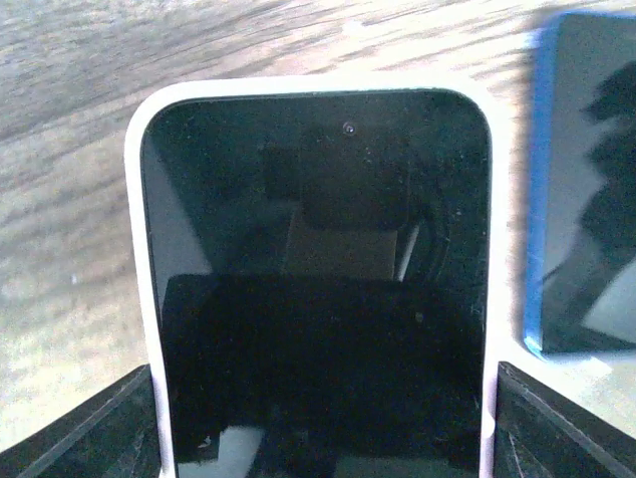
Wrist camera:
**Question:** Which one is less deep in the scene, the spot at pixel (x=511, y=350) or the spot at pixel (x=101, y=265)? Answer in a sentence.
**Answer:** Between the spot at pixel (x=511, y=350) and the spot at pixel (x=101, y=265), the one more in the foreground is the spot at pixel (x=101, y=265).

**Question:** Straight-line distance, the spot at pixel (x=112, y=242) to the spot at pixel (x=101, y=265)? Answer in a sentence.
**Answer:** The spot at pixel (x=101, y=265) lies at a distance from the spot at pixel (x=112, y=242) of about 0.9 cm.

**Question:** Tell me the depth offset from the spot at pixel (x=450, y=169) to the spot at pixel (x=619, y=187). Answer in a sentence.
**Answer:** In this image, the spot at pixel (x=619, y=187) is behind the spot at pixel (x=450, y=169) by roughly 9.2 cm.

